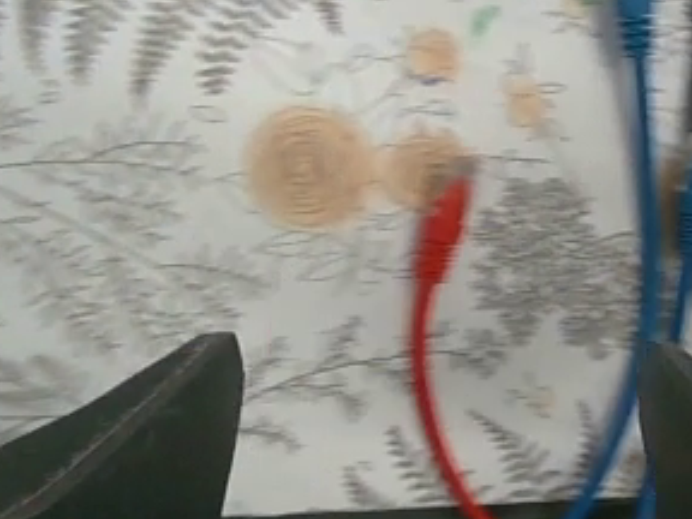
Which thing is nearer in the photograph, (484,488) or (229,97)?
(229,97)

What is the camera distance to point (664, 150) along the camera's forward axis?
13.37 inches

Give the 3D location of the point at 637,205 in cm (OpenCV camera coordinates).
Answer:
(10.7, -2.0, 33.7)

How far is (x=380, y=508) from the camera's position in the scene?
1.052 feet

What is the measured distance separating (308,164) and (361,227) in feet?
0.09

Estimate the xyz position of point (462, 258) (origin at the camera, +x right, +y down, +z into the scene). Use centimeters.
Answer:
(4.0, 0.0, 32.3)

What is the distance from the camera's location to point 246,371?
0.31 meters

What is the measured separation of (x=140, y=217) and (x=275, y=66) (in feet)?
0.21

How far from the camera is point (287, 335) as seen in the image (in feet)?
1.02

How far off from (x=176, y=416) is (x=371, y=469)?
0.20m

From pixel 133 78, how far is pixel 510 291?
5.63 inches

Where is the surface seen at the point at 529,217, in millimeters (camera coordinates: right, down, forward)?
(65, -15, 328)

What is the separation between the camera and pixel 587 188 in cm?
33.2

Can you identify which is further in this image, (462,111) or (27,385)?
(462,111)

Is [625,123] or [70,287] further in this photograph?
[625,123]

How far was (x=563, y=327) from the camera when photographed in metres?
0.33

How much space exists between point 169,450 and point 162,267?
0.601ft

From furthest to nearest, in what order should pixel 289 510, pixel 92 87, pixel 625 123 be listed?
pixel 625 123, pixel 289 510, pixel 92 87

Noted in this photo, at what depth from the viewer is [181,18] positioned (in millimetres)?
296

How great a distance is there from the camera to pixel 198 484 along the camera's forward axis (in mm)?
134

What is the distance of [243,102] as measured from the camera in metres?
0.30

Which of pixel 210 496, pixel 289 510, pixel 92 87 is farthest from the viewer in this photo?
pixel 289 510

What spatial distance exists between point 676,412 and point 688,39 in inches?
9.89
